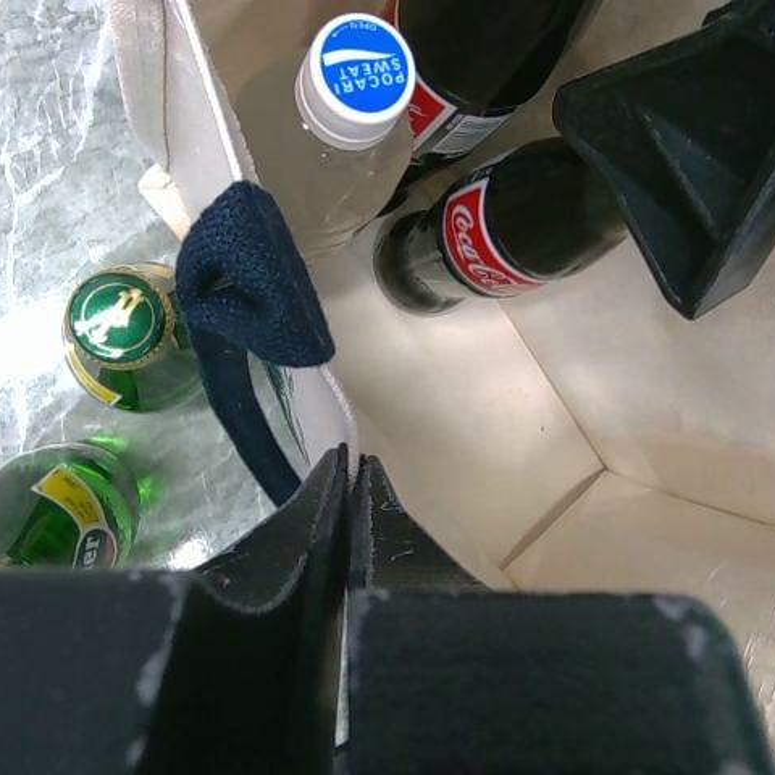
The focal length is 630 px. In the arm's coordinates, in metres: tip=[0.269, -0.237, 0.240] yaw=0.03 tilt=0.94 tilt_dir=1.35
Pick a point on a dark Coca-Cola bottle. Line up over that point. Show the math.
Dark Coca-Cola bottle: at (535, 217)
Going straight down, the gripper lands at: (245, 425)
Offset right in the image ≈ 0.084 m
Offset up in the image ≈ 0.083 m
Image right, in the arm's axes = (cos(yaw), sin(yaw)) = (cos(0.03), sin(0.03)) = (1.000, 0.030)
Image up, in the arm's axes = (-sin(yaw), cos(yaw)) = (-0.030, 1.000)
Move = offset right · image right + offset up · image up = 0.084 · (1.000, 0.030) + 0.083 · (-0.030, 1.000) = (0.082, 0.086) m
Target = tip + move = (0.269, -0.237) + (0.082, 0.086) = (0.351, -0.151) m
Length of the move = √(0.082² + 0.086²) = 0.119 m
Already lined up (within 0.02 m)? 0.119 ≥ 0.02, so no
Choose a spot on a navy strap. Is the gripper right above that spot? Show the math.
Navy strap: at (247, 299)
Going straight down, the gripper lands at: (245, 425)
Offset right in the image ≈ -0.027 m
Offset up in the image ≈ 0.037 m
Image right, in the arm's axes = (cos(yaw), sin(yaw)) = (cos(0.03), sin(0.03)) = (1.000, 0.030)
Image up, in the arm's axes = (-sin(yaw), cos(yaw)) = (-0.030, 1.000)
Move = offset right · image right + offset up · image up = -0.027 · (1.000, 0.030) + 0.037 · (-0.030, 1.000) = (-0.028, 0.036) m
Target = tip + move = (0.269, -0.237) + (-0.028, 0.036) = (0.241, -0.201) m
Length of the move = √((-0.028)² + 0.036²) = 0.046 m
Lined up (within 0.02 m)? 0.046 ≥ 0.02, so no
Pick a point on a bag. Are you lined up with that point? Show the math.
Bag: at (578, 436)
Going straight down, the gripper lands at: (245, 425)
Offset right in the image ≈ 0.222 m
Offset up in the image ≈ -0.008 m
Image right, in the arm's axes = (cos(yaw), sin(yaw)) = (cos(0.03), sin(0.03)) = (1.000, 0.030)
Image up, in the arm's axes = (-sin(yaw), cos(yaw)) = (-0.030, 1.000)
Move = offset right · image right + offset up · image up = 0.222 · (1.000, 0.030) + (-0.008) · (-0.030, 1.000) = (0.222, -0.001) m
Target = tip + move = (0.269, -0.237) + (0.222, -0.001) = (0.491, -0.238) m
Length of the move = √(0.222² + (-0.001)²) = 0.222 m
Lined up (within 0.02 m)? 0.222 ≥ 0.02, so no
